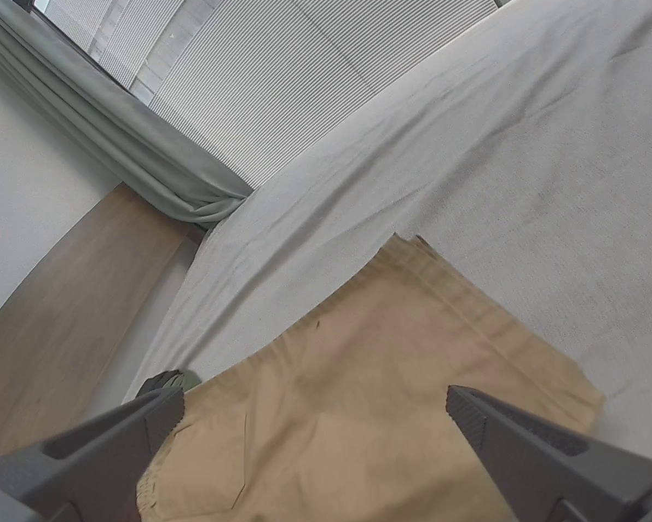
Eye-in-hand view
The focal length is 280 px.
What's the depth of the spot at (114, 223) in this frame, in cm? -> 97.1 cm from the camera.
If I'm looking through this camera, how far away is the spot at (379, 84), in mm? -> I'd say 958 mm.
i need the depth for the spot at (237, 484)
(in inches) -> Estimated at 8.7 in.
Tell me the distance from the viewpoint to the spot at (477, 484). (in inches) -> 4.4 in.
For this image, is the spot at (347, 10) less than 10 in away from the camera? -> No.
